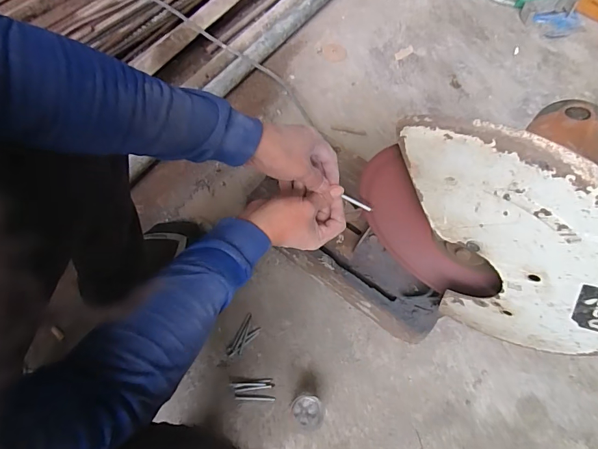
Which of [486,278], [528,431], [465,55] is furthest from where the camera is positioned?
[465,55]

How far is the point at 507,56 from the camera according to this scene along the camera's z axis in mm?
1132

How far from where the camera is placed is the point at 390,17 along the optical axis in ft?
3.856

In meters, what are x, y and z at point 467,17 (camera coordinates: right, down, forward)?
(0.523, -0.644, 1.202)

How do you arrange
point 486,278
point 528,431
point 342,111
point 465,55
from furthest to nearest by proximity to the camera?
point 465,55 → point 342,111 → point 528,431 → point 486,278

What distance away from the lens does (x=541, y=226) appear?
33.8 cm

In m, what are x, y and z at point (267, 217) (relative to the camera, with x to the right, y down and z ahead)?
(-0.037, -0.009, 0.456)

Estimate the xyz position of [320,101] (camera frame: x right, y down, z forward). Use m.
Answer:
(0.058, -0.326, 1.022)

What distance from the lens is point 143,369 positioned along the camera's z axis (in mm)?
338

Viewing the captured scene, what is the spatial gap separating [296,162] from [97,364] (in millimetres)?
269

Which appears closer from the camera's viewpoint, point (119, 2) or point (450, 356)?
point (450, 356)

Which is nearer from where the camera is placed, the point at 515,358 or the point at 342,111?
the point at 515,358

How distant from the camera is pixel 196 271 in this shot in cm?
40.1

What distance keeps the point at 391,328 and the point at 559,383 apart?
0.343 m

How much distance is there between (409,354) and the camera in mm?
759

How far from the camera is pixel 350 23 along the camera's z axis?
1148 millimetres

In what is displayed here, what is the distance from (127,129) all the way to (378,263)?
536mm

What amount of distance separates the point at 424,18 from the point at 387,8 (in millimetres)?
119

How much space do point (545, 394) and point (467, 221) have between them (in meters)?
0.576

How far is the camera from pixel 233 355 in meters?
0.744

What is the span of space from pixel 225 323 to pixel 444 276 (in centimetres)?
43.2

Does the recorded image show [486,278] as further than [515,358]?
No

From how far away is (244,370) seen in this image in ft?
2.404
